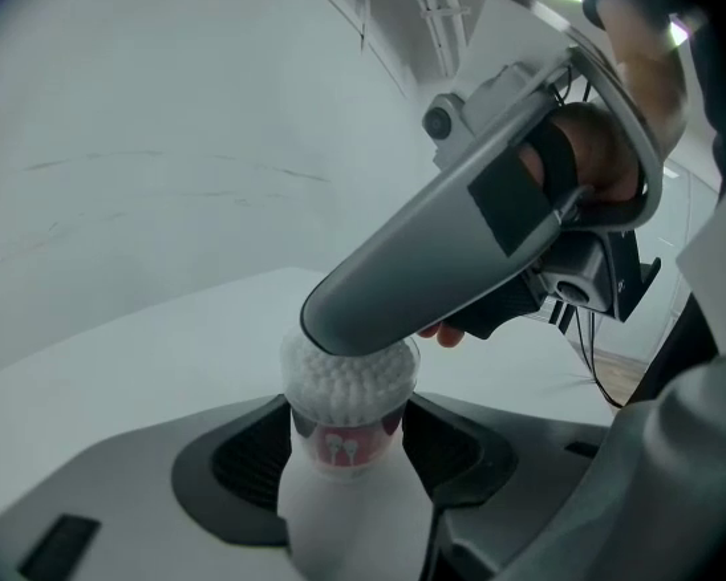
Question: I'm trying to tell which is farther from the camera, the point at x=251, y=325 or the cotton swab container at x=347, y=413.
a) the cotton swab container at x=347, y=413
b) the point at x=251, y=325
Answer: b

Question: At what distance from the camera does the point at x=165, y=224 appear?
a) 0.106 m
b) 0.342 m
c) 0.615 m
d) 0.190 m
Answer: b

Question: Need depth of the point at x=202, y=397 from the camera.
a) 0.063 m
b) 0.032 m
c) 0.123 m
d) 0.016 m
Answer: c

Question: Which is closer to where the photo was taken from, the point at x=520, y=402 or the point at x=364, y=157?
a) the point at x=520, y=402
b) the point at x=364, y=157
Answer: a

Question: depth check: the point at x=209, y=179 beyond the point at x=299, y=219?
a) No
b) Yes
Answer: a

Question: What's the 3D distance the cotton swab container at x=347, y=413 to the point at x=251, y=325?
a) 0.325 m
b) 0.224 m
c) 0.154 m
Answer: b

Question: Q: distance between the point at x=299, y=219 and the point at x=165, y=224?
a) 0.271 m
b) 0.858 m
c) 0.482 m
Answer: c

